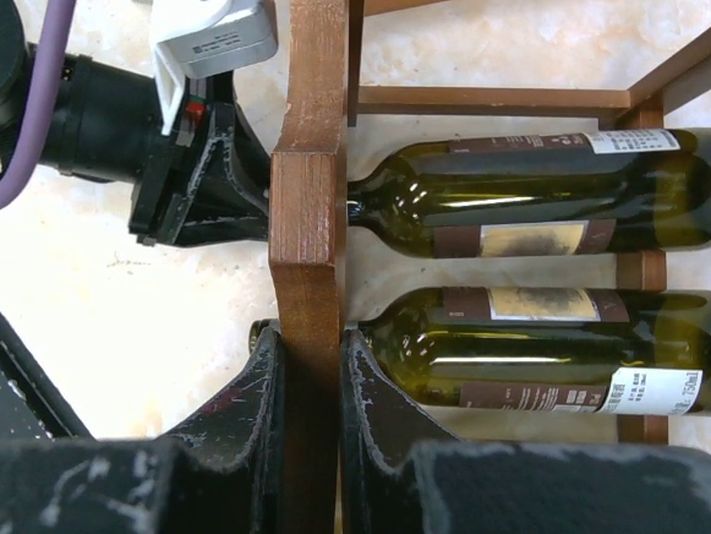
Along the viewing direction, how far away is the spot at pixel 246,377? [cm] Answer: around 10.5 cm
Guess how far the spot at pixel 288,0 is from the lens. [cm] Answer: around 39.0 cm
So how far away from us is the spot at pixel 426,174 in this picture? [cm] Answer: around 30.9 cm
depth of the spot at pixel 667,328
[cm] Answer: around 29.1 cm
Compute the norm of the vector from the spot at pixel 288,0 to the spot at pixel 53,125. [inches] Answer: around 8.6 in
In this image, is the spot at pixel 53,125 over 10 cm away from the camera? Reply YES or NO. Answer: YES
